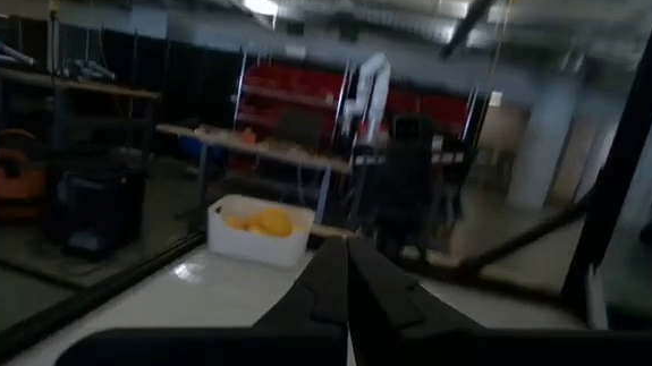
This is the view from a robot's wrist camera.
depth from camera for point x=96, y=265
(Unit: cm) about 225 cm
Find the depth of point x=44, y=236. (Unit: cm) about 248 cm
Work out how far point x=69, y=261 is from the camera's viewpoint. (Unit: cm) about 223 cm
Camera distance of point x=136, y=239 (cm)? about 266 cm
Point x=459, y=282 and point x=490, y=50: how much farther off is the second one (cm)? about 309 cm
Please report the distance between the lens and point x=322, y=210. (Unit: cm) about 356 cm
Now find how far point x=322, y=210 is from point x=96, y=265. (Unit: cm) about 194 cm
